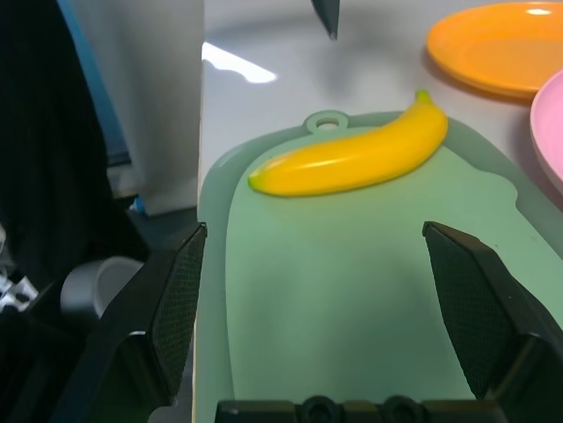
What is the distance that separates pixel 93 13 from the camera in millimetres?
873

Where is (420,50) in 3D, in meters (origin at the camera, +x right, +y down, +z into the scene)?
(0.151, -0.175, 0.414)

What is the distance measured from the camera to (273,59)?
44.2cm

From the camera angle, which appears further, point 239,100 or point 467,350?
point 239,100

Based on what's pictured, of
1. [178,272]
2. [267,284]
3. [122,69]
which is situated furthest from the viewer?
[122,69]

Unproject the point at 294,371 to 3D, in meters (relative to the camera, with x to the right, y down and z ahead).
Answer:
(0.006, 0.080, 0.190)

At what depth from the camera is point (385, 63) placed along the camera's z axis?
40.3cm

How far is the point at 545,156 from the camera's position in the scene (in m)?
0.234

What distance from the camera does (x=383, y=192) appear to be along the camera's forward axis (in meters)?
0.268

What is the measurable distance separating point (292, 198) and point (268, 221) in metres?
0.026

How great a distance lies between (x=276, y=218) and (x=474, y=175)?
0.469 ft

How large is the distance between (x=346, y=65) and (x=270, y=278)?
0.278m

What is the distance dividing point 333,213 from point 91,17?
2.959 ft

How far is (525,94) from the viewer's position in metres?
0.313

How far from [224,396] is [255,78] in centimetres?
32.8

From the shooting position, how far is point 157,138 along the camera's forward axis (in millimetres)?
1117

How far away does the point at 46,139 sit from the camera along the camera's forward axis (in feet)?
2.166

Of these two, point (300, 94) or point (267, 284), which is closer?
point (267, 284)

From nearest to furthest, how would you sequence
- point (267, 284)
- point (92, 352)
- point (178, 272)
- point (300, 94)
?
point (92, 352)
point (178, 272)
point (267, 284)
point (300, 94)

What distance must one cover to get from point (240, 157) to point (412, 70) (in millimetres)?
207

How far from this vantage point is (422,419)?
0.203 ft

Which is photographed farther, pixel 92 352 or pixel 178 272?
pixel 178 272

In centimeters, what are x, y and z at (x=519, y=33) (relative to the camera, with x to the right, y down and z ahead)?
(24.7, -18.4, 39.0)
